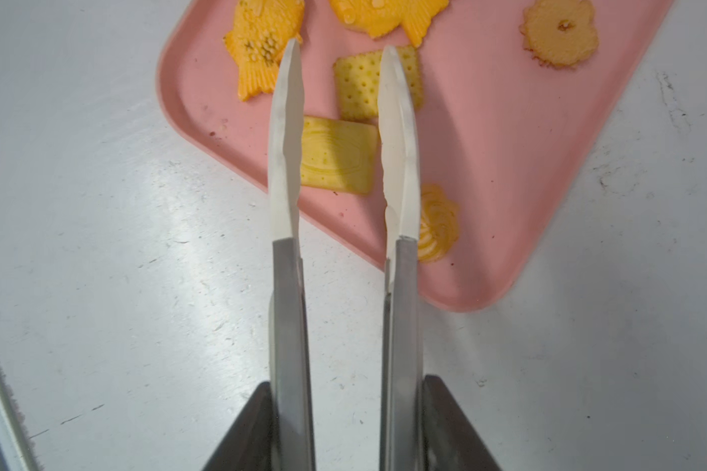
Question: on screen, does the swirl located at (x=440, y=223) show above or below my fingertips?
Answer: The swirl located at (x=440, y=223) appears above the fingertips in the image.

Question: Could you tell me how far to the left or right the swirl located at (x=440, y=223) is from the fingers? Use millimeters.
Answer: Estimate: 57mm right.

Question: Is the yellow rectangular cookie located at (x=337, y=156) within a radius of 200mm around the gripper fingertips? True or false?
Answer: true

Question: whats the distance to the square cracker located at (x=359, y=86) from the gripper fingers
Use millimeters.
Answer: About 145mm from the square cracker located at (x=359, y=86).

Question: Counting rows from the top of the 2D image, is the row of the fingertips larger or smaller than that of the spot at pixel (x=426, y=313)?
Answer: The row number is larger for the fingertips.

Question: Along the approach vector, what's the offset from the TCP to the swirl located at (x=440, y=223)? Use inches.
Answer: The swirl located at (x=440, y=223) is 3.9in ahead.

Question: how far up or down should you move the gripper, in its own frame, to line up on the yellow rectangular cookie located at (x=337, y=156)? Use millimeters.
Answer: It's 30mm up.

